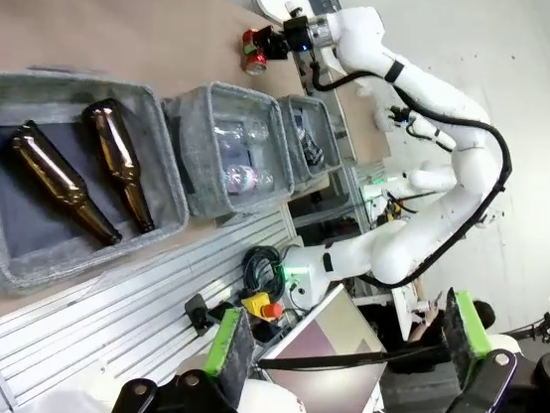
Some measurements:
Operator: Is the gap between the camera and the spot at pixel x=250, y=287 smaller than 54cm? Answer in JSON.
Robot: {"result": false}
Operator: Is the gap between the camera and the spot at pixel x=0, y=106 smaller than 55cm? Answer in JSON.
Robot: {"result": true}
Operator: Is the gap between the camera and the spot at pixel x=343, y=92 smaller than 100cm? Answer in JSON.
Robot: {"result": false}
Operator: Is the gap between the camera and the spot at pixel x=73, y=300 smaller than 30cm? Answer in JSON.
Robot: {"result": false}
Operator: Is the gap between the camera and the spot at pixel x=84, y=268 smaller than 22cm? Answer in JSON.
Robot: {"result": false}
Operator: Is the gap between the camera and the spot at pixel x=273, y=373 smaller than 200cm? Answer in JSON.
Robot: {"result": true}
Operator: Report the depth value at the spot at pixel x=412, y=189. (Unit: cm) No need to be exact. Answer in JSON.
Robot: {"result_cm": 204}
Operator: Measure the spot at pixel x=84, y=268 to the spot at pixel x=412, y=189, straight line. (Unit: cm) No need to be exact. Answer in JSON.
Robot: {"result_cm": 199}
